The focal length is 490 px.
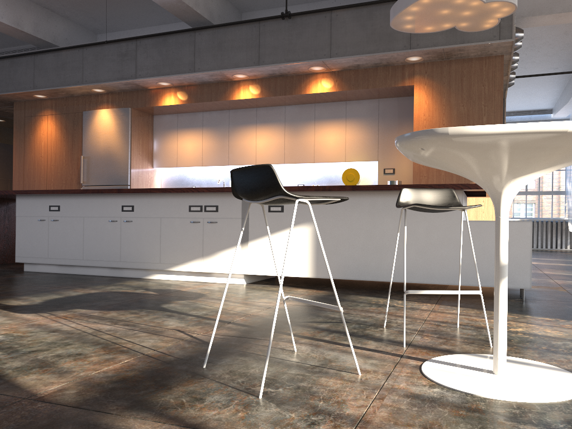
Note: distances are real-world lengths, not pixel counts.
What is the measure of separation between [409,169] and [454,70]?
1436mm

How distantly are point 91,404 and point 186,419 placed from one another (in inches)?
14.2

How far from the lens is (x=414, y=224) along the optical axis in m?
4.32

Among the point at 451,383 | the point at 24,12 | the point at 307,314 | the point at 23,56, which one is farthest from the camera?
the point at 23,56

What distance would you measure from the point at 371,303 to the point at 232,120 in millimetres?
4971

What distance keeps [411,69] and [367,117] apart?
1000 millimetres

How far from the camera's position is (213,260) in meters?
5.00

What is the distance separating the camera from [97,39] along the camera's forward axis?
8870 mm

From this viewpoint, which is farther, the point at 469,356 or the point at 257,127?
the point at 257,127

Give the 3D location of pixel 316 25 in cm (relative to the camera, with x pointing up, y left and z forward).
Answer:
(257, -12, 635)

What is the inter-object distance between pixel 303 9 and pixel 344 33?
5.47 feet

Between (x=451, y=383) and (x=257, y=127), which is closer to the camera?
(x=451, y=383)

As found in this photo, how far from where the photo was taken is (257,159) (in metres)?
7.78

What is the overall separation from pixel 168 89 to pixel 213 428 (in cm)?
706

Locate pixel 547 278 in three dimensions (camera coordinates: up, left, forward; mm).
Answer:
(-639, -2887, 5947)

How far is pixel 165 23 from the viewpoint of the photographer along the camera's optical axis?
833 cm

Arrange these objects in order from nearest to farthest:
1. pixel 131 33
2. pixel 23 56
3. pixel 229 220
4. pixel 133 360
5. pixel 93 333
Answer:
pixel 133 360 → pixel 93 333 → pixel 229 220 → pixel 23 56 → pixel 131 33

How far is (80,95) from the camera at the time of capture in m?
8.28

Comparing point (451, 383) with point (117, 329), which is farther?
point (117, 329)

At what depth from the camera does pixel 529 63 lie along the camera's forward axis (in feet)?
33.1

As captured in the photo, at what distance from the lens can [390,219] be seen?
4395mm

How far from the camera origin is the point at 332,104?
24.2 feet

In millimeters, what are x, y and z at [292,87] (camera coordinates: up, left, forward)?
(1949, 209, 6992)
